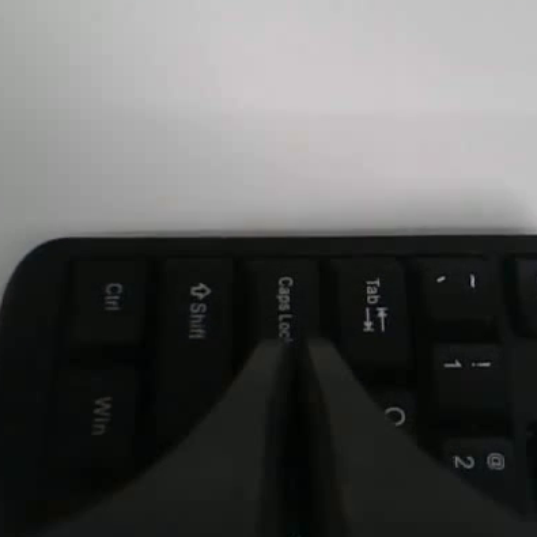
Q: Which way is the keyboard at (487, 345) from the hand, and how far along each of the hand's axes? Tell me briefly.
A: Should be 4.1 cm right, 0.1 cm up and 2.4 cm forward.
